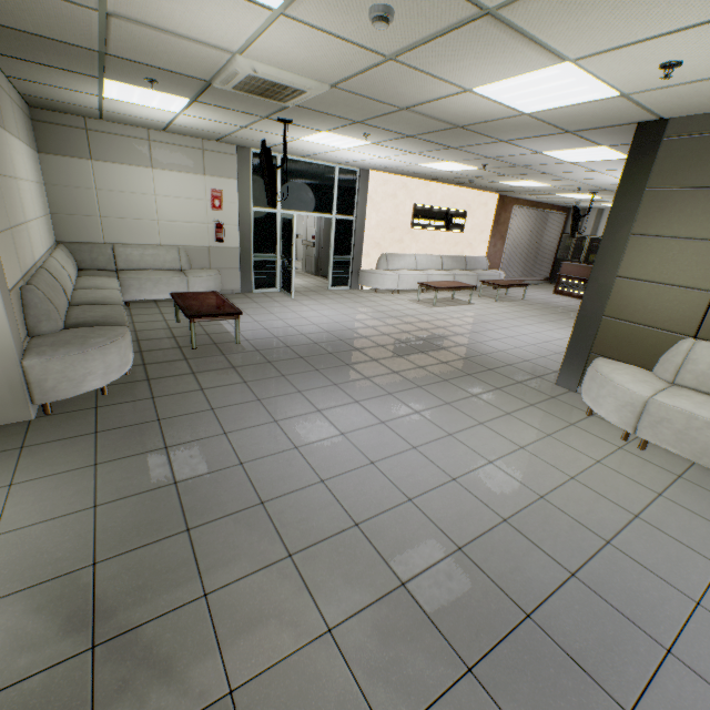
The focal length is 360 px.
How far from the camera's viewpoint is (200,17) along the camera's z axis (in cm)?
263

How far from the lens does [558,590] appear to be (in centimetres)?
216

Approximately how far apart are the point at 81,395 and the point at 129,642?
115 inches

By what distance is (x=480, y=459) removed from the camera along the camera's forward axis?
3322 mm

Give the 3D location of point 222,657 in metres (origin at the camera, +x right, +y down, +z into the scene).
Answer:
(-0.63, 1.44, 1.69)

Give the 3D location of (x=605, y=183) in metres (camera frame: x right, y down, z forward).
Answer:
(5.91, -4.05, 8.39)

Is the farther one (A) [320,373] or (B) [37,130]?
(B) [37,130]

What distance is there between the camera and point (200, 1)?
2.43m

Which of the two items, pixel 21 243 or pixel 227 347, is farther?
pixel 227 347

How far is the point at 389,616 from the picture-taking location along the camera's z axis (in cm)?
193

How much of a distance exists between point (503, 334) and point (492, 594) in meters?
6.16

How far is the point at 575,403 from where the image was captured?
4648 mm

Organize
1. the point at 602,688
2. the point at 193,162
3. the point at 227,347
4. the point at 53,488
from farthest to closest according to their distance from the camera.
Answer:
the point at 193,162 > the point at 227,347 > the point at 53,488 > the point at 602,688

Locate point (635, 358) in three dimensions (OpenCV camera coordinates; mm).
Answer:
(3437, 48, 4355)

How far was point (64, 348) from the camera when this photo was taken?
11.1ft

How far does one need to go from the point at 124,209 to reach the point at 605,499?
29.4 feet

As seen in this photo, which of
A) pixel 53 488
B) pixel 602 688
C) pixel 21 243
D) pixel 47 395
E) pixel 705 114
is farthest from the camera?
pixel 21 243

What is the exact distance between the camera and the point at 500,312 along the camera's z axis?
958 centimetres

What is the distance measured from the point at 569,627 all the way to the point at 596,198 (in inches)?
517

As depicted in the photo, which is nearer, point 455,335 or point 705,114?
point 705,114

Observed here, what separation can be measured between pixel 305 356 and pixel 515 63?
401cm

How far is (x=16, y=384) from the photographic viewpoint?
3154 mm

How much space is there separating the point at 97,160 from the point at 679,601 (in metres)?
9.70
